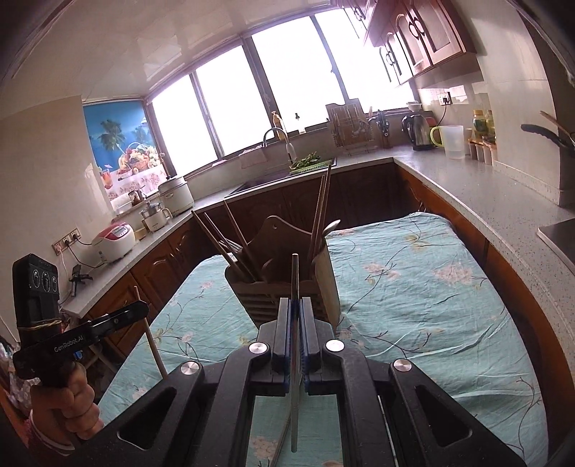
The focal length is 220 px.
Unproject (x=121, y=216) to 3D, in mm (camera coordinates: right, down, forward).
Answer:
(-1311, -224, 1321)

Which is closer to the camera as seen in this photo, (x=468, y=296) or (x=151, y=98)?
(x=468, y=296)

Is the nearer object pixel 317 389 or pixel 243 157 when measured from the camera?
pixel 317 389

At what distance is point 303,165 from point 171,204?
102.3 cm

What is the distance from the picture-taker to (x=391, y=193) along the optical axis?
112.7cm

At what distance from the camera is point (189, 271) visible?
4.400 ft

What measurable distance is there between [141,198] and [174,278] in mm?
889

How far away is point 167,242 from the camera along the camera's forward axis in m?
1.21

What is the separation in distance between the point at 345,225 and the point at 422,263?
0.93 metres

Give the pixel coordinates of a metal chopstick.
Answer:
(295, 345)

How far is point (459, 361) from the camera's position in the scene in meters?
0.18

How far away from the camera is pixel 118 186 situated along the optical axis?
1.41 metres

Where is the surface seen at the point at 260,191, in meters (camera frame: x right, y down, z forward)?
(-0.189, -0.327, 1.291)

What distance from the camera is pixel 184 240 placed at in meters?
1.35

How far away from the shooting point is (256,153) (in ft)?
5.49

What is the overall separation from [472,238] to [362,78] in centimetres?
163.5

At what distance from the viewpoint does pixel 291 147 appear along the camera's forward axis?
5.030ft

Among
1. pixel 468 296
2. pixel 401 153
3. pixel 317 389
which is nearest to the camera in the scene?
pixel 317 389
